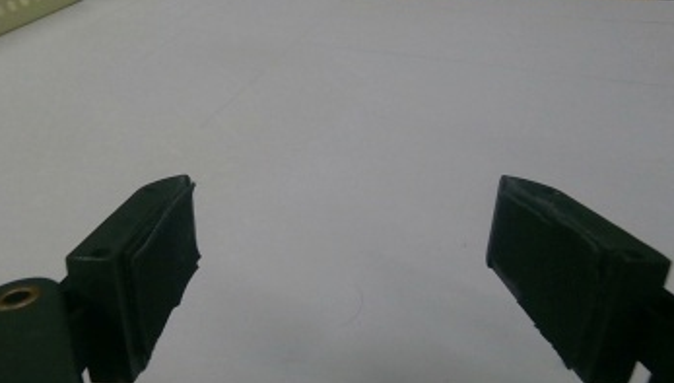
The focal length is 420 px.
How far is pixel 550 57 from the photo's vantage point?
0.312 m

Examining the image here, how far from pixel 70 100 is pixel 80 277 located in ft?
0.994

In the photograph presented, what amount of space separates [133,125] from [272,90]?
9.8 centimetres

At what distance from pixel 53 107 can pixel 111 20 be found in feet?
0.596

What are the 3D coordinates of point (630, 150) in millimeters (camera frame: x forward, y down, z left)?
(229, -21, -152)

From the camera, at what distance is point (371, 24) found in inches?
14.83

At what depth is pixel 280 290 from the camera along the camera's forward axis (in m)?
0.173

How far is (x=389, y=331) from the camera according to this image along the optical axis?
158 millimetres

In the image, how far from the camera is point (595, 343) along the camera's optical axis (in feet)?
0.227

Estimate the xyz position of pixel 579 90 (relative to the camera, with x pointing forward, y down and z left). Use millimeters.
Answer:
(276, -64, -153)

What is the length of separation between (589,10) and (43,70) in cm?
46.7

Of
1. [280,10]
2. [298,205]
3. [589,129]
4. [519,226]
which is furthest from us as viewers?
[280,10]

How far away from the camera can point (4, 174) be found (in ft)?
0.790

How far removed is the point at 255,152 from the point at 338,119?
58mm

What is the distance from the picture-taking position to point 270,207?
0.210 meters

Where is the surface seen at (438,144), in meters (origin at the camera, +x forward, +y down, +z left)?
(0.242, -0.026, -0.056)

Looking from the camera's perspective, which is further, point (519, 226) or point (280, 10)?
point (280, 10)

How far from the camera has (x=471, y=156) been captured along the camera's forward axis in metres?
0.232

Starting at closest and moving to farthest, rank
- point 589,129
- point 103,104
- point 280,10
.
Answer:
point 589,129
point 103,104
point 280,10

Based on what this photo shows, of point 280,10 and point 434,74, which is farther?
point 280,10

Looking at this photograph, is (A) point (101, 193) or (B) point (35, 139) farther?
(B) point (35, 139)

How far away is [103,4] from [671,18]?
0.548 meters

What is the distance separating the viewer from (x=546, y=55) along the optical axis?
1.030 ft
